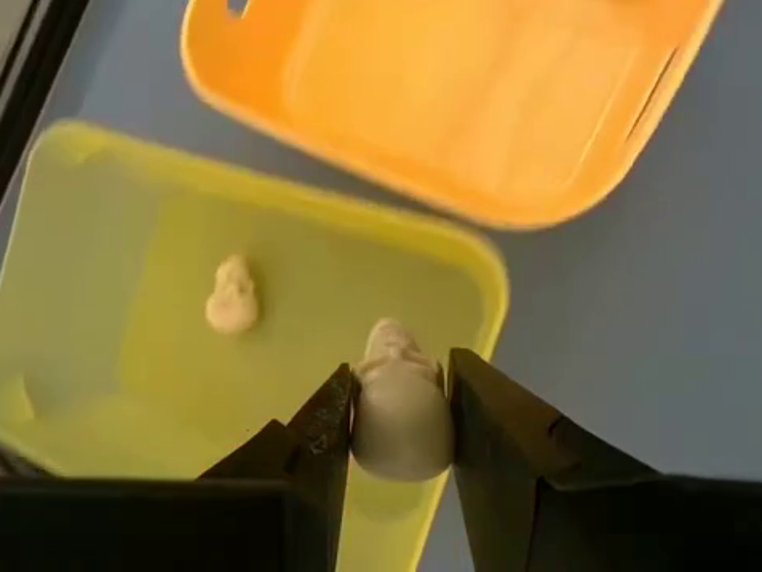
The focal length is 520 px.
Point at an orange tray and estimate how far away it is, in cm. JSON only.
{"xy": [483, 99], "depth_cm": 20.1}
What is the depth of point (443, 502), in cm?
20.9
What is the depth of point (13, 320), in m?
0.212
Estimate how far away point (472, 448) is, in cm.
7.7
